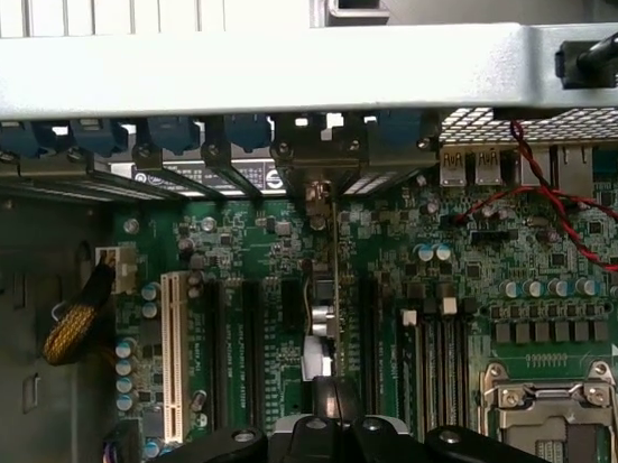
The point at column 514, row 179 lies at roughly 0.220 m from the camera.
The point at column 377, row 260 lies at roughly 0.239 m from the camera.
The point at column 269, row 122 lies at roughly 0.125 m from the camera.
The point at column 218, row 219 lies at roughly 0.238 m from the camera.
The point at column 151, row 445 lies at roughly 0.229 m from the camera.
